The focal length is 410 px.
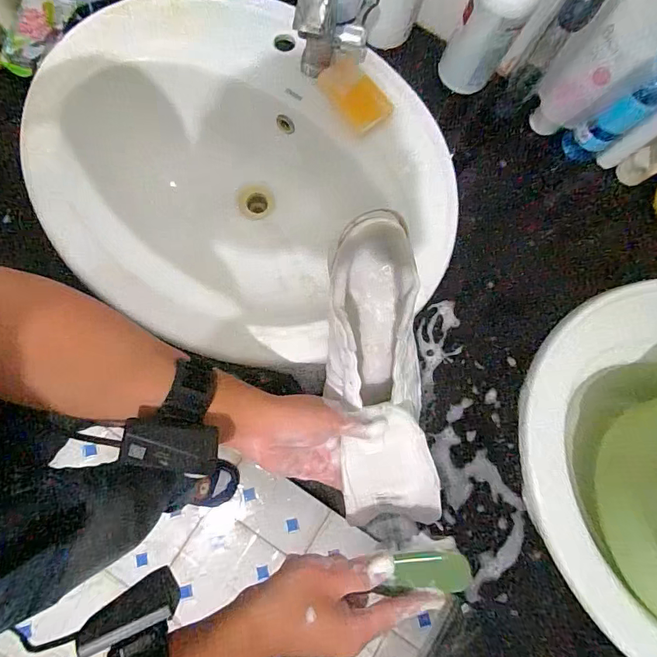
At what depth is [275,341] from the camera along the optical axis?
1.500 ft

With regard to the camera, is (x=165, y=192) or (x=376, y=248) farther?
(x=165, y=192)

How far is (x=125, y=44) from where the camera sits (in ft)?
1.56

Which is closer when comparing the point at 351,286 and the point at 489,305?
the point at 351,286

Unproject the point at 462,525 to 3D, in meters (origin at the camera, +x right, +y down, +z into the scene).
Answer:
(0.144, 0.215, 0.463)

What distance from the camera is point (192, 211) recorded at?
566 millimetres

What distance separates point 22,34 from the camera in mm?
454

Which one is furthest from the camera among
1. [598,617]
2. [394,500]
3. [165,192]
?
[165,192]

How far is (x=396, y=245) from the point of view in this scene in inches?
14.58

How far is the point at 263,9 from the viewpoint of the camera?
1.658 feet

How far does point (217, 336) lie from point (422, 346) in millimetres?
237

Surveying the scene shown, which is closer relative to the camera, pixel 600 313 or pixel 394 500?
pixel 394 500

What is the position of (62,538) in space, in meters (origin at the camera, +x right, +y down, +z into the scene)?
(-0.321, 0.251, 0.472)

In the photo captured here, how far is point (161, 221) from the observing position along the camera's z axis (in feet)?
1.78

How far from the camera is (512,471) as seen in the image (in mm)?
473

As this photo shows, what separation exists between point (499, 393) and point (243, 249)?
1.271 ft

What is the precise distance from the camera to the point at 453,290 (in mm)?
499

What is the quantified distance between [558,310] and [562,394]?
0.10 m

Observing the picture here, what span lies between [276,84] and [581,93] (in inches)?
13.91

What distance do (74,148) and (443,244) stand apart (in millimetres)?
476

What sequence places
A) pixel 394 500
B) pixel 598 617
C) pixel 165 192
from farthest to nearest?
pixel 165 192
pixel 598 617
pixel 394 500

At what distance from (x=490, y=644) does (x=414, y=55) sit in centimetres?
127.7

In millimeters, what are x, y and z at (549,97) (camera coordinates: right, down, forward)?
(259, -274, 493)
